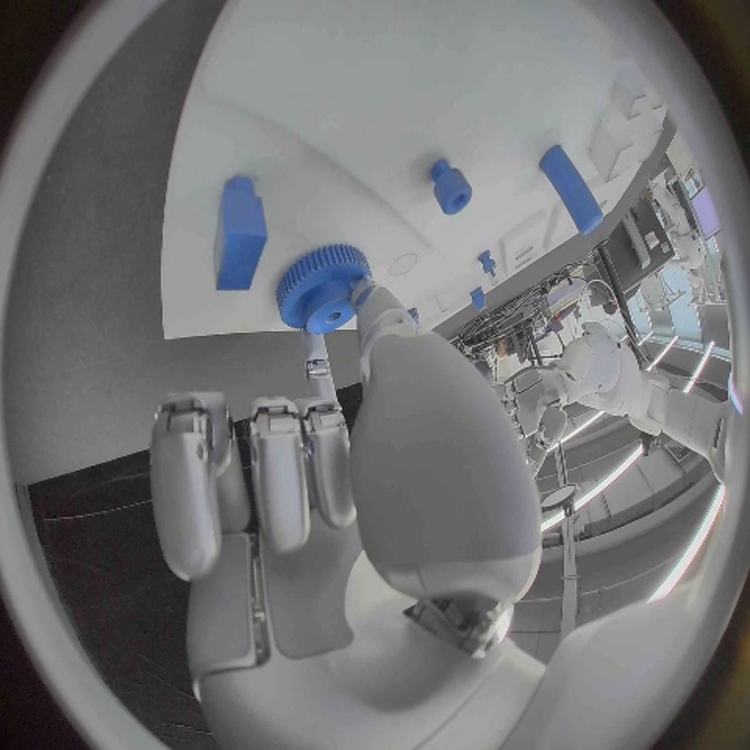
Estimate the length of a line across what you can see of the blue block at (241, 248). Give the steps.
Physical span ≈ 3.1 cm
Edge pixels: (241, 177), (241, 289)
Span in the image = 289 - 177 = 112 px
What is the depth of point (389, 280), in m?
0.162
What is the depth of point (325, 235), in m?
0.093
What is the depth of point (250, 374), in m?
0.215
